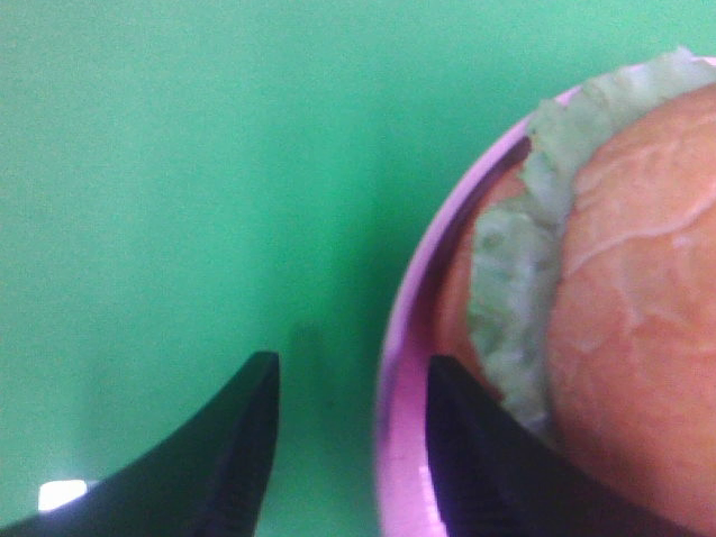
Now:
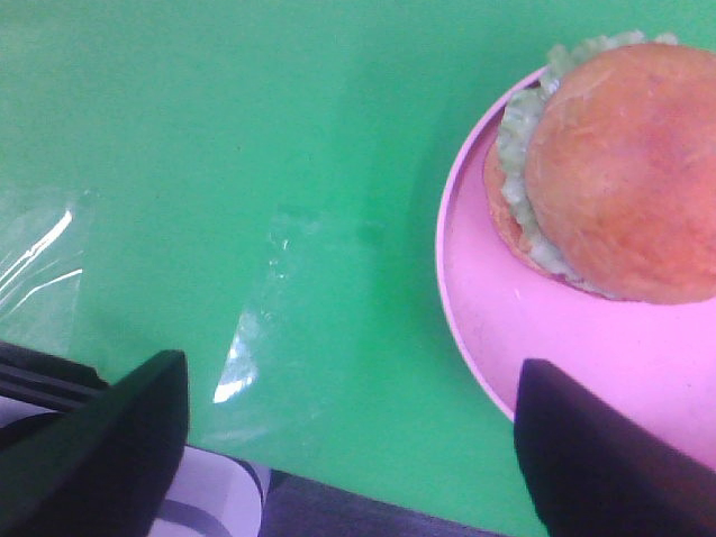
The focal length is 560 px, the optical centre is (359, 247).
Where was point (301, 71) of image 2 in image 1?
[68, 205]
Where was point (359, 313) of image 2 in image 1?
out of view
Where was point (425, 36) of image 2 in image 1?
[313, 98]
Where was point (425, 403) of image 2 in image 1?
out of view
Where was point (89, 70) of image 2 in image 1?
out of view
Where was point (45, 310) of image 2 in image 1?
out of view
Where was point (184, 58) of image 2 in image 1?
out of view
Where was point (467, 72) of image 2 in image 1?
[403, 155]
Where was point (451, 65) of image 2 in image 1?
[371, 146]
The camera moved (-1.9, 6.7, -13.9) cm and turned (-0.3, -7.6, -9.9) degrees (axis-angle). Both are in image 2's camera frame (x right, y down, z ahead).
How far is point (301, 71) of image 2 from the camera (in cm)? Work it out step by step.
In image 1: (68, 205)
Lens distortion: small
Without the rotation = (68, 205) rotated by (0.3, 7.6, 9.9) degrees = (167, 164)
Shift in x = 167 − 301 = -134 px
Pixels from centre = 167 − 359 = -192 px
Depth = (focal length × move right − pixels from centre × move ahead) / shift = (560 × (-1.9) − (-192) × (-13.9)) / (-134) = (-1064 − 2668.8) / (-134) = -3732.8 / (-134) = 27.9 cm
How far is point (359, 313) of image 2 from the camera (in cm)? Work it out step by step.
In image 1: out of view, so can't triangulate
Depth by eye ≈ 27.3 cm
